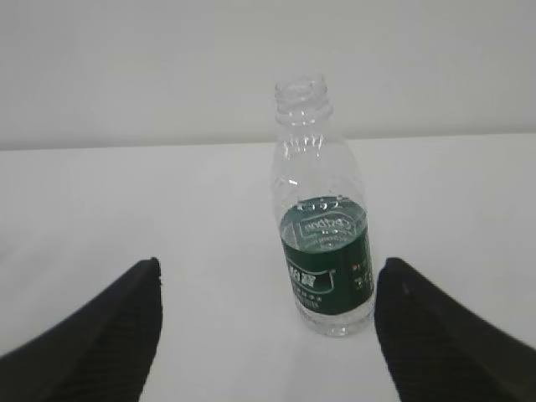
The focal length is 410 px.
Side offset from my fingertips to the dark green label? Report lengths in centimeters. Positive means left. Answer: -3.8
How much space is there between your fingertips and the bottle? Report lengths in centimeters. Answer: 13.1
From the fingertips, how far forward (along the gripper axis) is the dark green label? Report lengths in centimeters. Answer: 11.5
